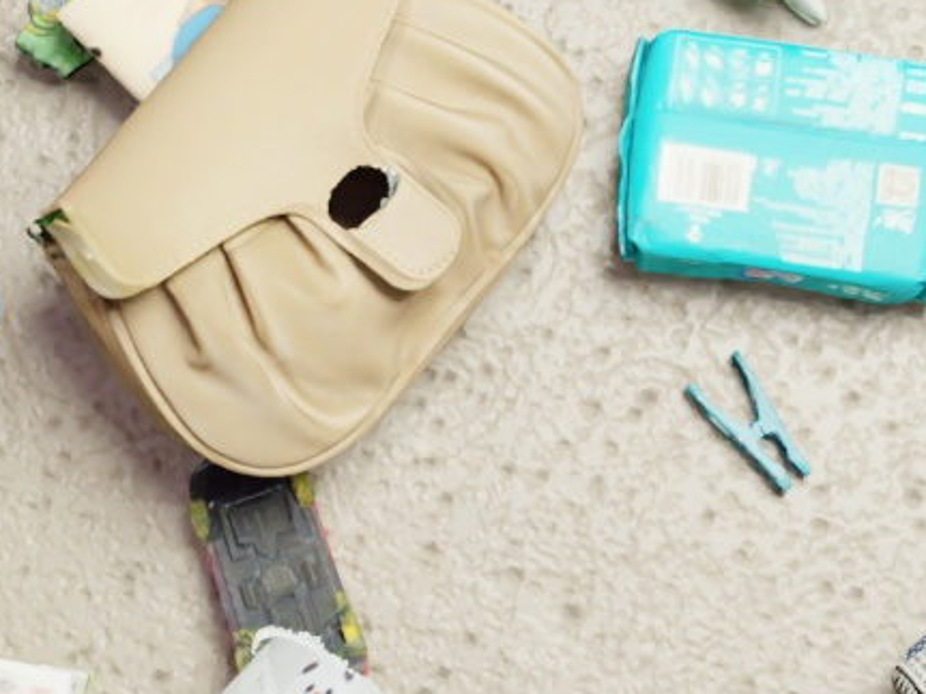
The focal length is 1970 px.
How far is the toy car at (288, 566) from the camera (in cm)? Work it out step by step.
Opposite edges: (195, 471), (365, 666)
Real size ≈ 9.8 cm
Apparent size = √((365 - 195)² + (666 - 471)²) = 259 px
Distance = focal length × real size / apparent size = 1970 × 9.8 / 259 = 74.5 cm
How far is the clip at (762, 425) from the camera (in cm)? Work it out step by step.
Opposite edges: (730, 358), (810, 472)
Real size ≈ 5.3 cm
Apparent size = √((810 - 730)² + (472 - 358)²) = 139 px
Distance = focal length × real size / apparent size = 1970 × 5.3 / 139 = 75.1 cm
